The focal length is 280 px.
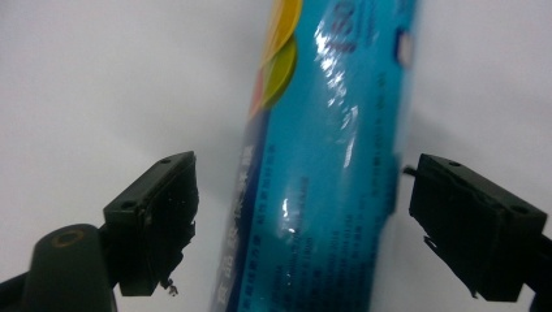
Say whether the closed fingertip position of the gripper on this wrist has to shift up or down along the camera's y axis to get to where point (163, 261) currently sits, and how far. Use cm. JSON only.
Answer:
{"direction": "down", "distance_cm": 2.1}

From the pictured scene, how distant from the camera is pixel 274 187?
0.09m

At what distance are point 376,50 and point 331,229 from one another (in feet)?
0.18

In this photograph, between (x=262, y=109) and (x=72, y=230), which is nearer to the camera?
(x=72, y=230)

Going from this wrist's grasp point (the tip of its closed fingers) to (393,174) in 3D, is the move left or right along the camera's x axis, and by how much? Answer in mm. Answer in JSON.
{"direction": "right", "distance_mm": 27}

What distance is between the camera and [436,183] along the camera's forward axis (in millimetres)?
85

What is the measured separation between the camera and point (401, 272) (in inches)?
5.30

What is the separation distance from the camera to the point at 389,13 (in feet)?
0.28

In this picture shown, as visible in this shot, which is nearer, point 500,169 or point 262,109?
point 262,109

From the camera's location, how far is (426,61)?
0.14 metres

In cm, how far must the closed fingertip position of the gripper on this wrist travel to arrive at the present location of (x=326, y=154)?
3.1

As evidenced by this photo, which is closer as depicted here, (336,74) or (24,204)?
(336,74)

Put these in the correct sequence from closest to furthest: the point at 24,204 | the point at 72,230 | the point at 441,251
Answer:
the point at 72,230
the point at 441,251
the point at 24,204

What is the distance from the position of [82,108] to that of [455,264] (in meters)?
0.17

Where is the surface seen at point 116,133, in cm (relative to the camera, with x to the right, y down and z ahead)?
(-7.9, -1.1, 14.1)

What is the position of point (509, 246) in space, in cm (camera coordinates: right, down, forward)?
(5.3, 2.1, 6.4)

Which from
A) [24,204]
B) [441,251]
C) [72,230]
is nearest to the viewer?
[72,230]

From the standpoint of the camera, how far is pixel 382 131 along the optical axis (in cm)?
8.4

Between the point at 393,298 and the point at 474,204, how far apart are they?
0.277ft

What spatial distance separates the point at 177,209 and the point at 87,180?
86 millimetres

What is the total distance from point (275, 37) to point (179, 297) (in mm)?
123

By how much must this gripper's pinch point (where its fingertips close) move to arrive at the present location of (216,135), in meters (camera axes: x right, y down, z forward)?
(-0.038, -0.016, 0.028)

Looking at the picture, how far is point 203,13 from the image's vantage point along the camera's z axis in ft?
0.48

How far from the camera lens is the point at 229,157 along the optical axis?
0.14 m

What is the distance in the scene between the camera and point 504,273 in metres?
0.07

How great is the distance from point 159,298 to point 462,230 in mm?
129

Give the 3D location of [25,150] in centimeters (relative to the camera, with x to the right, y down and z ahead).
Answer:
(-12.5, -0.3, 14.0)
